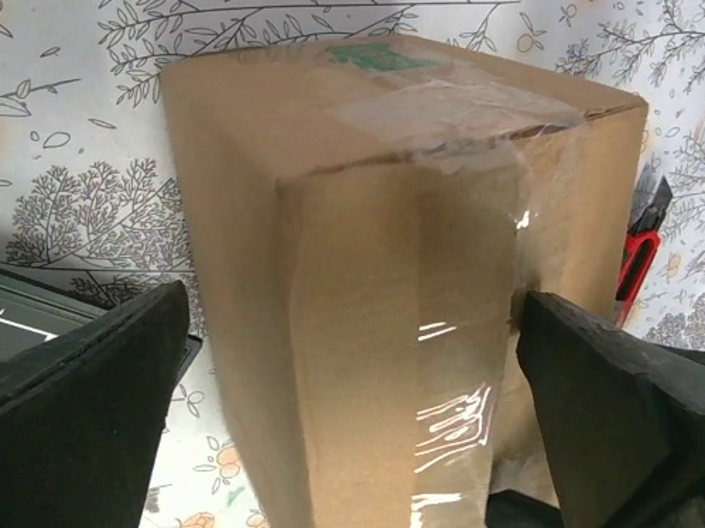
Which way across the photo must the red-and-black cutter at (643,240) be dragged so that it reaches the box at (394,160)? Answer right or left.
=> left
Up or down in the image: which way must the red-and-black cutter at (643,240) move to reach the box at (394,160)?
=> up
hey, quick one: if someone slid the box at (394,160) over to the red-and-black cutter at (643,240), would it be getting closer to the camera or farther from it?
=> farther
